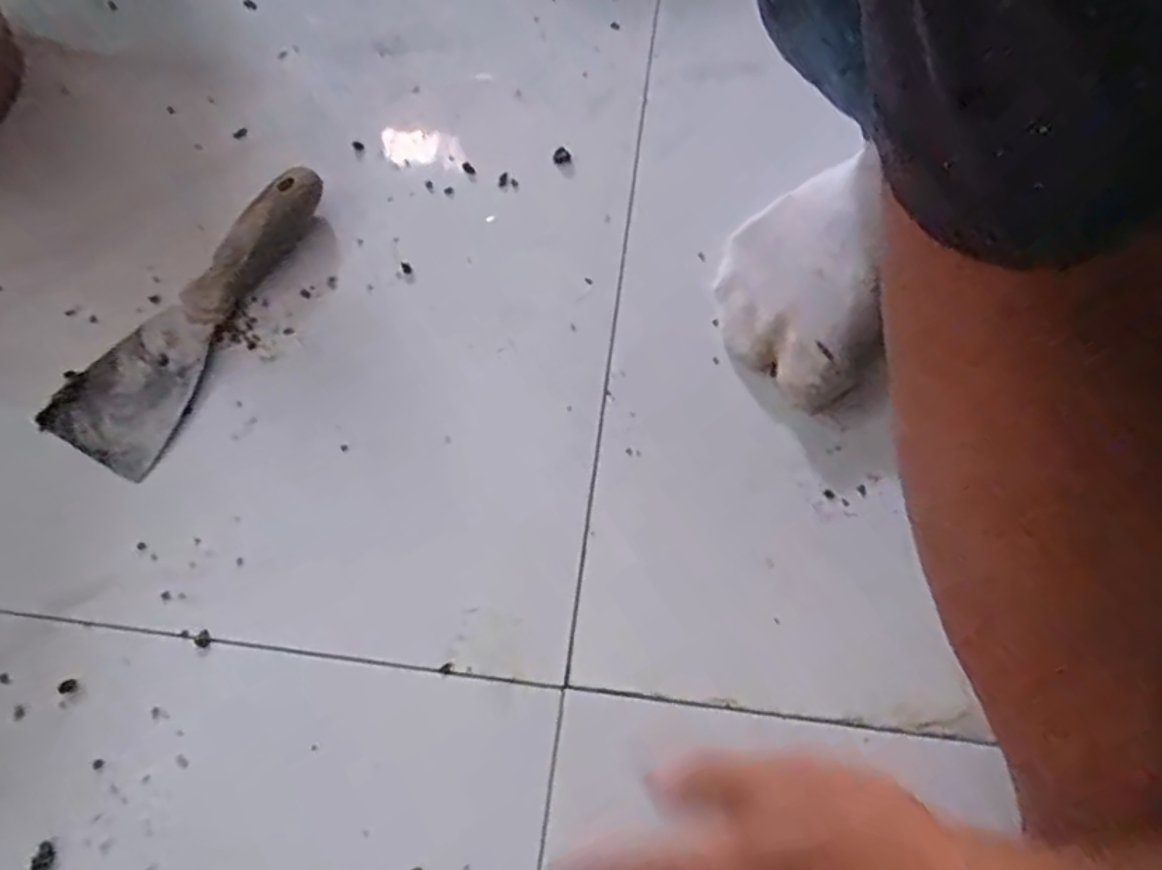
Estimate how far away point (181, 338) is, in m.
0.426
